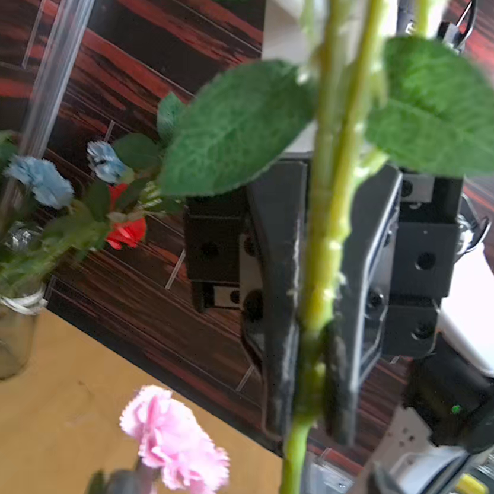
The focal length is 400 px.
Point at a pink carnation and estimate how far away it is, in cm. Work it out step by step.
Location: (178, 450)
Edge pixels: (130, 402), (220, 487)
Apparent size = √((220 - 130)² + (487 - 402)²) = 124 px
Real size ≈ 6.3 cm
Distance = focal length · real size / apparent size = 400 · 6.3 / 124 = 20.3 cm
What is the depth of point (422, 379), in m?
0.400
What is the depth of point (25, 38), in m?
0.645
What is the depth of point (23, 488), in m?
0.498
